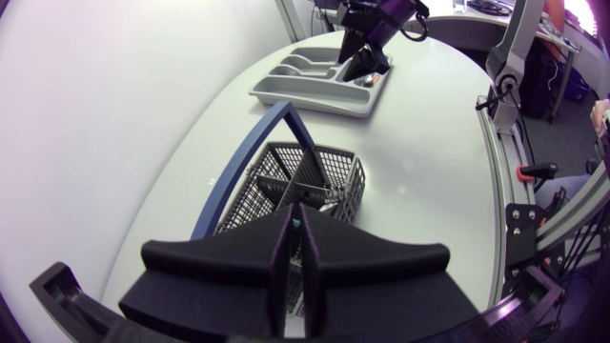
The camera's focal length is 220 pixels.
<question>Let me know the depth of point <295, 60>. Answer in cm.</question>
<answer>69.1 cm</answer>
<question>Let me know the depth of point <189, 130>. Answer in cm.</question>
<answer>73.4 cm</answer>
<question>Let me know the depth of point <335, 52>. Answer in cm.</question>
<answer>65.6 cm</answer>
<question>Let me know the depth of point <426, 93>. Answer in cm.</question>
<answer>45.9 cm</answer>
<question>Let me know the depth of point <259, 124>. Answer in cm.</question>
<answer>22.2 cm</answer>
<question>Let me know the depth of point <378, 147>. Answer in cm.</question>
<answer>41.4 cm</answer>
